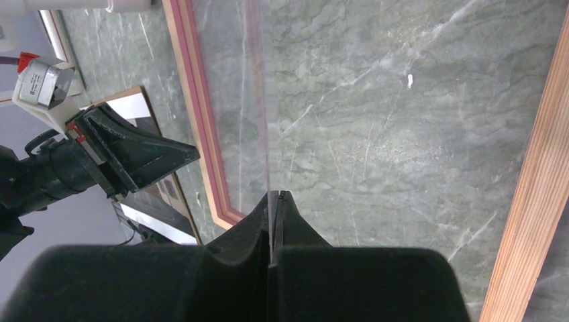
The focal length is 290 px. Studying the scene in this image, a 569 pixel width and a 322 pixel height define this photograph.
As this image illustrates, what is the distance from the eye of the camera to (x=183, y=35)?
0.306 meters

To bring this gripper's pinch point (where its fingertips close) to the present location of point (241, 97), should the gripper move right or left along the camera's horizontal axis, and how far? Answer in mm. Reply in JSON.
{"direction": "left", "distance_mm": 44}

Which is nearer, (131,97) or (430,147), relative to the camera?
(430,147)

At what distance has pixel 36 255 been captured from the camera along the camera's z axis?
0.736 metres

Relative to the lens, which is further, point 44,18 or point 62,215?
point 62,215

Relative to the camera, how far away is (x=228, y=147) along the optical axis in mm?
351

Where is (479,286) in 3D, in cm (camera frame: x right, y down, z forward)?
(13.7, 9.1, 20.7)

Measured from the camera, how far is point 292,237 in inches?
3.34

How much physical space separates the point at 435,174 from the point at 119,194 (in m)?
0.324

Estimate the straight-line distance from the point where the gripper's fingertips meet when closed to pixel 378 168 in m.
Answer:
0.108

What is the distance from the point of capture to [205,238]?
503 millimetres

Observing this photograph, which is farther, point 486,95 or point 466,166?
point 466,166

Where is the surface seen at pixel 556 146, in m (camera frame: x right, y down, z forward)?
(0.139, -0.007, 0.150)

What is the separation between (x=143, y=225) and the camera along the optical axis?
71.5 centimetres

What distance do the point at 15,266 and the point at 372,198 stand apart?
2.976ft

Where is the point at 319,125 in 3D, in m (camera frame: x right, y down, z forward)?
(0.025, -0.029, 0.248)

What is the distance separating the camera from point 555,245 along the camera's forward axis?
0.168 metres

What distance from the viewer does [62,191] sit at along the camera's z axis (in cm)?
31.0

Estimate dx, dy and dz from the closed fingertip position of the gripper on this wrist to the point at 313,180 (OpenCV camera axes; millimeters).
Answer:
(28, 1, 129)

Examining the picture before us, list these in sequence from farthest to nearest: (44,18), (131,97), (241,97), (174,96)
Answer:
(44,18) > (131,97) > (174,96) > (241,97)

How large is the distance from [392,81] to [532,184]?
10.0 centimetres

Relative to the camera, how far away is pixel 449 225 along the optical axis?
205 millimetres

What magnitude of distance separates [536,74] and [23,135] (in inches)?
36.95

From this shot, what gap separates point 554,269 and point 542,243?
0.022 meters

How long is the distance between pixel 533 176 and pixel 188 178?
42.0 cm

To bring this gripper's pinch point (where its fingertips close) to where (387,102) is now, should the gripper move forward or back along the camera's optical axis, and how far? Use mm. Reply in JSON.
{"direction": "forward", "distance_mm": 53}

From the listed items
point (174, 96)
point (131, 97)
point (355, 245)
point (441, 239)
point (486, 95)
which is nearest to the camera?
point (486, 95)
